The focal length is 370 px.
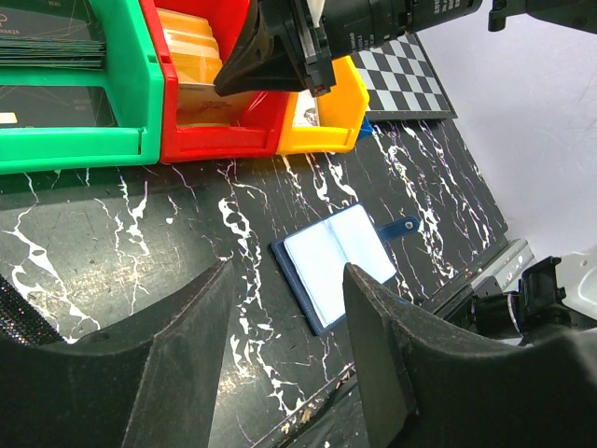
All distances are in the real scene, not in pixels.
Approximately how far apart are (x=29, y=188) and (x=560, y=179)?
773mm

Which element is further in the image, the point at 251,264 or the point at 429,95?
the point at 429,95

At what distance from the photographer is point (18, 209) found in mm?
251

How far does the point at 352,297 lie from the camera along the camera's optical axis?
0.128 metres

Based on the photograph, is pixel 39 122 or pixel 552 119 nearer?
pixel 39 122

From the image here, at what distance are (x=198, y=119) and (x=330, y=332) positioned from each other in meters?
0.248

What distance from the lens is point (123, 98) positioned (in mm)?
295

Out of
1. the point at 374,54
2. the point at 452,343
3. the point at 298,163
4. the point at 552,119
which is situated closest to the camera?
the point at 452,343

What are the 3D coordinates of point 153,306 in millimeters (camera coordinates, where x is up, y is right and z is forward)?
(-21, -36, 95)

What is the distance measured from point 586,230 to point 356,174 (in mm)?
475

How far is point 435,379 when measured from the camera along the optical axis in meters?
0.055

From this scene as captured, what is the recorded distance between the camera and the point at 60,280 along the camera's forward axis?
252mm

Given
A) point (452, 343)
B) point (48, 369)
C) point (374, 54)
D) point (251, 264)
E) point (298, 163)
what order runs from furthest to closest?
point (374, 54)
point (298, 163)
point (251, 264)
point (452, 343)
point (48, 369)

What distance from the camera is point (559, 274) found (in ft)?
1.365

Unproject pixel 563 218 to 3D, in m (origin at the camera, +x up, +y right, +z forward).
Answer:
(0.015, 0.499, 0.662)

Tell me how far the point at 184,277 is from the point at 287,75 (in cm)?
18.5

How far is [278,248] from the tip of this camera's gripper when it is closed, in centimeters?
21.3

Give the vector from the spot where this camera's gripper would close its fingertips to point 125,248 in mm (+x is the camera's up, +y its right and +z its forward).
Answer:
(1, -128, 134)

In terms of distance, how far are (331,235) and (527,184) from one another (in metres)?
0.493

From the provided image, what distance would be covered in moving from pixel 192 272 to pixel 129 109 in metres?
0.141

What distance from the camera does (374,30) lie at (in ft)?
0.791

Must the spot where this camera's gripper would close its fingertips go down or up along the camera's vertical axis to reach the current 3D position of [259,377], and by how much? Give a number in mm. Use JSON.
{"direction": "down", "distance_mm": 111}

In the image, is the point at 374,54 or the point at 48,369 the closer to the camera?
the point at 48,369

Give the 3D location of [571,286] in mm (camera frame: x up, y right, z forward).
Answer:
(-65, 306, 395)

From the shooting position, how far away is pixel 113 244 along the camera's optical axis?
0.280 meters

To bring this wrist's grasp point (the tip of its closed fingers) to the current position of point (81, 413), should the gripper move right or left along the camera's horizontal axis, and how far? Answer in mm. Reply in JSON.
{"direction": "left", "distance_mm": 27}

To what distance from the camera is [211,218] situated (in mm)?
337
